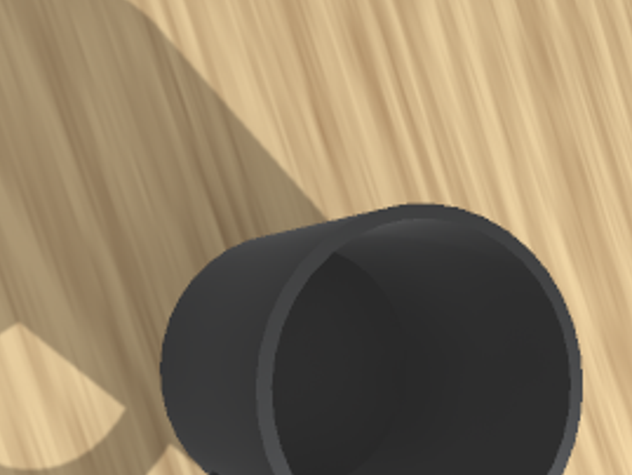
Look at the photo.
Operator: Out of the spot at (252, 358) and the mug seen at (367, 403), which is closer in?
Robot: spot at (252, 358)
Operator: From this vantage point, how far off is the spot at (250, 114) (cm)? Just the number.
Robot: 26.4
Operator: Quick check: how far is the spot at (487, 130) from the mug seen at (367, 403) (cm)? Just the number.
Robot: 8.6
